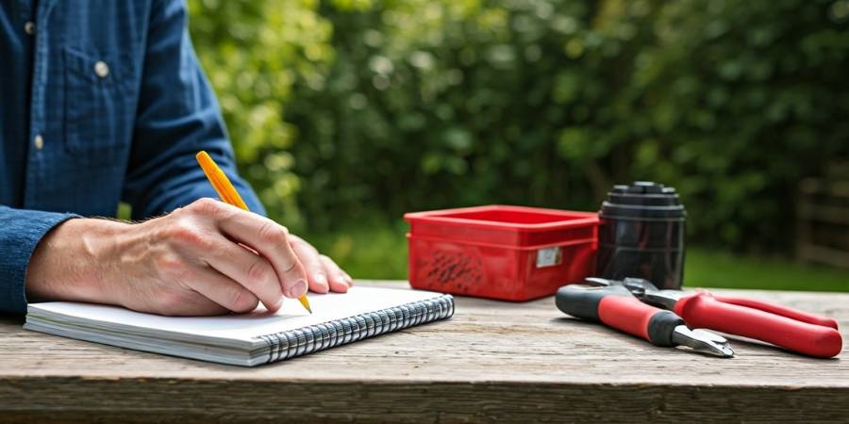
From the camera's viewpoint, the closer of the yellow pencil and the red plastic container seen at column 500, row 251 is the yellow pencil.
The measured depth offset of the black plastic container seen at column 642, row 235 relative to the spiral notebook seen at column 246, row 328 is 230 millimeters.
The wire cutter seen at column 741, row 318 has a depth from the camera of 874 millimeters.
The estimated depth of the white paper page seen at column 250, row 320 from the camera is 841 millimeters.
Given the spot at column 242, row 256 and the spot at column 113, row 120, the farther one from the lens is the spot at column 113, row 120.
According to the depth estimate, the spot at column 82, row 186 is 1192 millimeters from the camera.
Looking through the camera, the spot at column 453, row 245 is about 1057 millimeters away.
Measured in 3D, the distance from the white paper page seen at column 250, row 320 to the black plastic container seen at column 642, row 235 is 339 millimeters.
